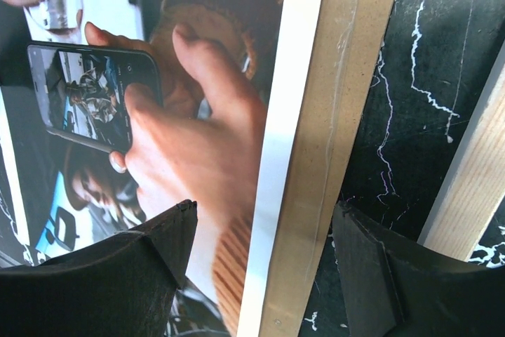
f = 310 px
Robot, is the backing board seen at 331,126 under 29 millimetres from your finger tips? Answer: Nope.
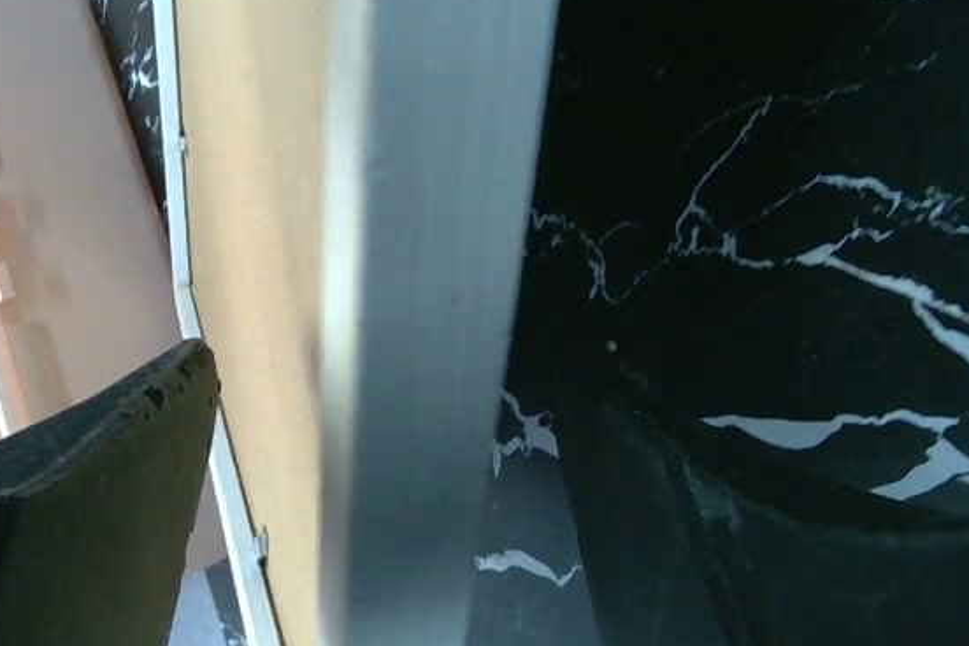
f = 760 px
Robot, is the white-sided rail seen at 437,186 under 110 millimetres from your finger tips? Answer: Yep.
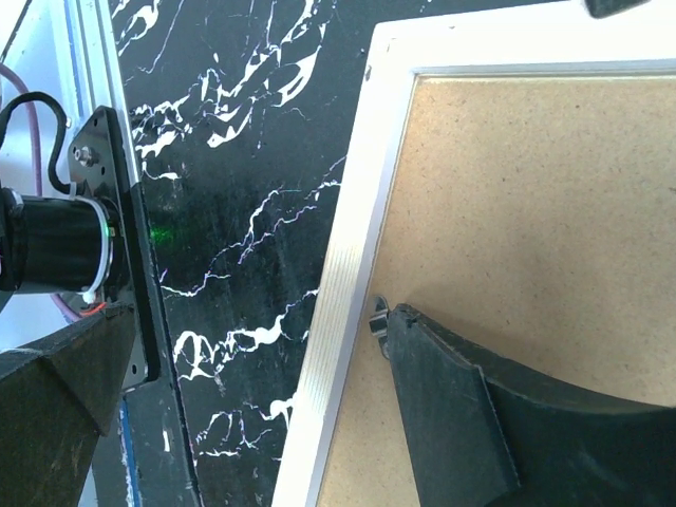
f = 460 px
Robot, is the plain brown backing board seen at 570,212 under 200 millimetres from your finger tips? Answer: Yep.
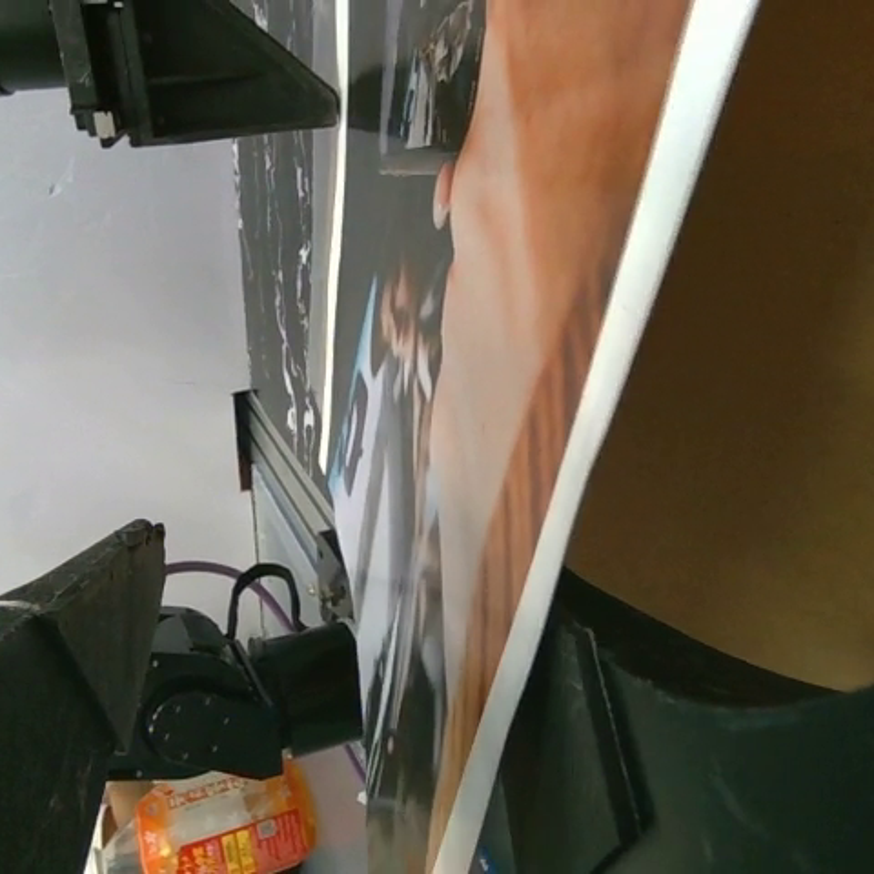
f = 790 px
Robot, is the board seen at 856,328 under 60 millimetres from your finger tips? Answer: Nope.
